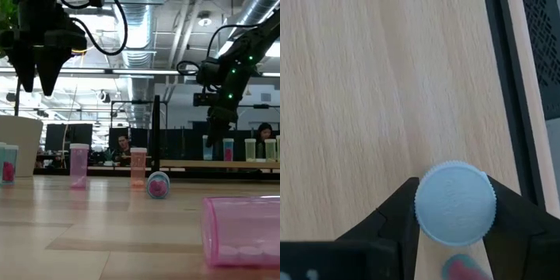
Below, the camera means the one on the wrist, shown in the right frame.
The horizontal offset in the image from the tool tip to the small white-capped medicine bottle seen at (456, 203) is 0.001 m to the right.
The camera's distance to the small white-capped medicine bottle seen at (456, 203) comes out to 0.082 m.
